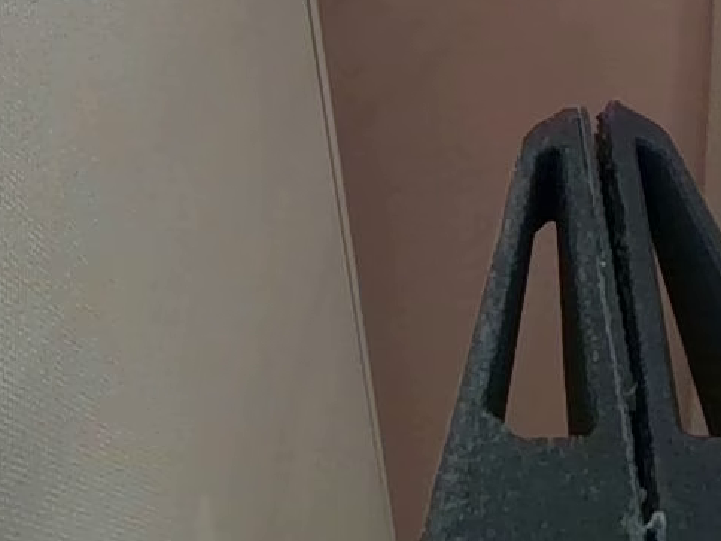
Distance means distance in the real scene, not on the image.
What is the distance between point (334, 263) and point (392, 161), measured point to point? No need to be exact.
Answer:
6 in
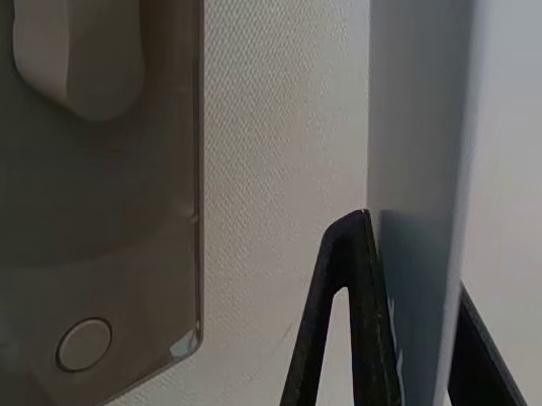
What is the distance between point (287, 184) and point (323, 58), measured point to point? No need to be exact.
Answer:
2 in
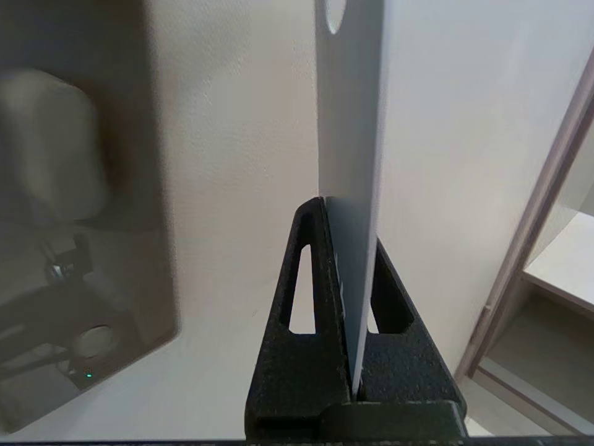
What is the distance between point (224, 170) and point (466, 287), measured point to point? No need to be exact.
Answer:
26 in
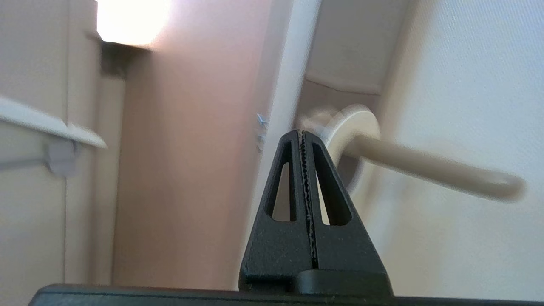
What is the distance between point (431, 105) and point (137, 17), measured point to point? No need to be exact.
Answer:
15 in
